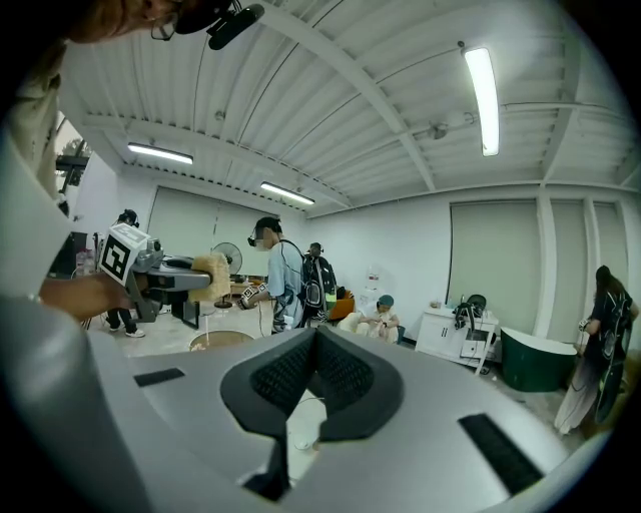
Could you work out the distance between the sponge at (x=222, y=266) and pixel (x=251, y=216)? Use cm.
466.8cm.
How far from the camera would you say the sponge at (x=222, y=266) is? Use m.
0.240m.
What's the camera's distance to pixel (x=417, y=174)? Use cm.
217.0cm.
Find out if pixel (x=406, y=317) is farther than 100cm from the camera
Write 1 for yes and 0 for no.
1
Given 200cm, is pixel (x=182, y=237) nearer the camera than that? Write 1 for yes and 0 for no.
0
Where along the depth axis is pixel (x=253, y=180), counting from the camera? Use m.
3.195m.
